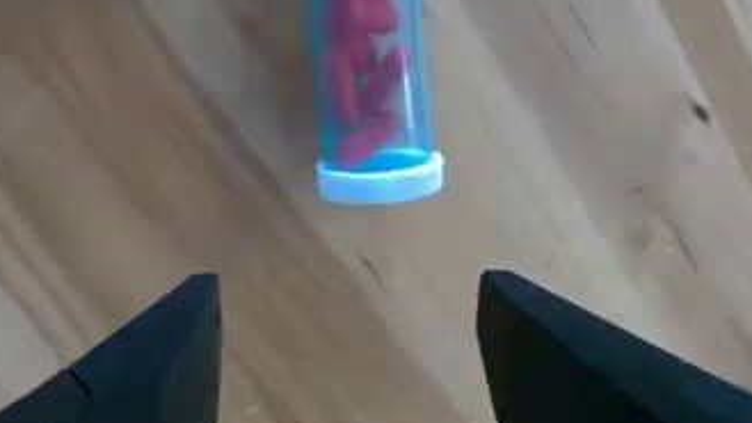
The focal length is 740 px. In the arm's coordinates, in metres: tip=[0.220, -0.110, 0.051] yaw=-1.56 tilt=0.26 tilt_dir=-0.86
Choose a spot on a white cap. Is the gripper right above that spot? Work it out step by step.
White cap: at (396, 186)
Going straight down, the gripper lands at: (283, 208)
Offset right in the image ≈ 0.021 m
Offset up in the image ≈ 0.008 m
Image right, in the arm's axes = (cos(yaw), sin(yaw)) = (cos(-1.56), sin(-1.56)) = (0.011, -1.000)
Image up, in the arm's axes = (-sin(yaw), cos(yaw)) = (1.000, 0.011)
Move = offset right × image right + offset up × image up = 0.021 × (0.011, -1.000) + 0.008 × (1.000, 0.011) = (0.008, -0.021) m
New position = tip + move = (0.220, -0.110) + (0.008, -0.021) = (0.228, -0.131) m
Distance to move = √(0.008² + (-0.021)²) = 0.022 m
Lined up (within 0.02 m)? 0.022 ≥ 0.02, so no
